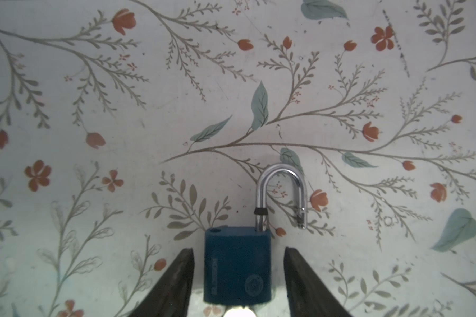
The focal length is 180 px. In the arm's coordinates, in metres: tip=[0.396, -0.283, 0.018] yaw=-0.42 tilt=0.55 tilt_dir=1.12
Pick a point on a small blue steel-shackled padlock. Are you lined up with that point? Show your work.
Small blue steel-shackled padlock: pixel (237, 247)
Going straight down, the gripper lands at: (237, 258)
Offset right in the image ≈ -0.001 m
Offset up in the image ≈ 0.006 m
Image right, in the arm's axes = (cos(yaw), sin(yaw)) = (cos(-0.42), sin(-0.42)) = (0.913, -0.408)
Image up, in the arm's axes = (-sin(yaw), cos(yaw)) = (0.408, 0.913)
Move = offset right · image right + offset up · image up = -0.001 · (0.913, -0.408) + 0.006 · (0.408, 0.913) = (0.002, 0.006) m
Target = tip + move = (0.396, -0.283) + (0.002, 0.006) = (0.398, -0.277) m
Length of the move = √(0.002² + 0.006²) = 0.006 m
Lined up (within 0.02 m)? 0.006 < 0.02, so yes
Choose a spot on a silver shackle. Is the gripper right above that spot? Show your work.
Silver shackle: pixel (279, 167)
Going straight down, the gripper lands at: (237, 258)
Offset right in the image ≈ 0.026 m
Offset up in the image ≈ 0.045 m
Image right, in the arm's axes = (cos(yaw), sin(yaw)) = (cos(-0.42), sin(-0.42)) = (0.913, -0.408)
Image up, in the arm's axes = (-sin(yaw), cos(yaw)) = (0.408, 0.913)
Move = offset right · image right + offset up · image up = 0.026 · (0.913, -0.408) + 0.045 · (0.408, 0.913) = (0.042, 0.030) m
Target = tip + move = (0.396, -0.283) + (0.042, 0.030) = (0.438, -0.253) m
Length of the move = √(0.042² + 0.030²) = 0.052 m
Lined up (within 0.02 m)? 0.052 ≥ 0.02, so no
